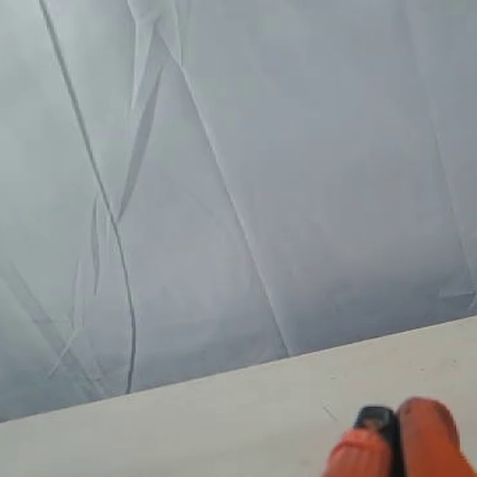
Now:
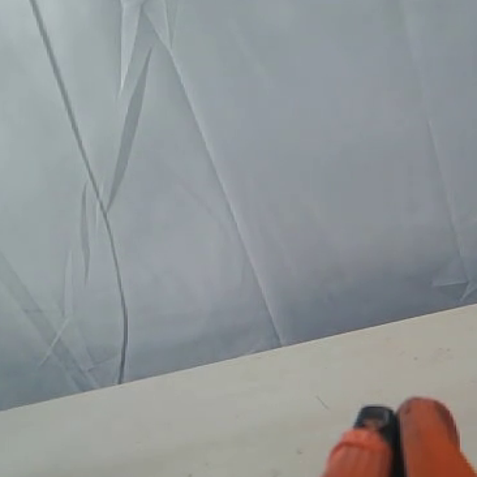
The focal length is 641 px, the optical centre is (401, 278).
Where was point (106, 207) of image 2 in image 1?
[116, 219]
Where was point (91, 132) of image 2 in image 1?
[103, 144]
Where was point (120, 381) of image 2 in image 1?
[128, 391]
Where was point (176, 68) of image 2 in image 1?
[186, 82]
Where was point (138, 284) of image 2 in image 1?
[147, 295]
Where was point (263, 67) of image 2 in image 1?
[272, 80]
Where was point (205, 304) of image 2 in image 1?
[213, 315]
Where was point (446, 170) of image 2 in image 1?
[453, 181]
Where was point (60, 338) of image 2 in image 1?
[70, 348]
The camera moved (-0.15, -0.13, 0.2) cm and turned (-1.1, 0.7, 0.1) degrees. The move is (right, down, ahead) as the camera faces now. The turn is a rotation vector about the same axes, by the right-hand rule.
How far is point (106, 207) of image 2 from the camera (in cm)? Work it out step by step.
In image 1: (116, 219)
Lens distortion: small
Corrected for the turn = (116, 219) rotated by (1.1, -0.7, -0.1) degrees = (106, 207)
Disparity in x = 106 - 106 = 0 px, too small to triangulate
Estimated depth ≈ 70.0 cm
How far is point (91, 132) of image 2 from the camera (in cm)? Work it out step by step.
In image 1: (103, 144)
Lens distortion: small
Corrected for the turn = (103, 144) rotated by (1.1, -0.7, -0.1) degrees = (92, 131)
Disparity in x = 92 - 91 = 1 px, too small to triangulate
Estimated depth ≈ 66.4 cm
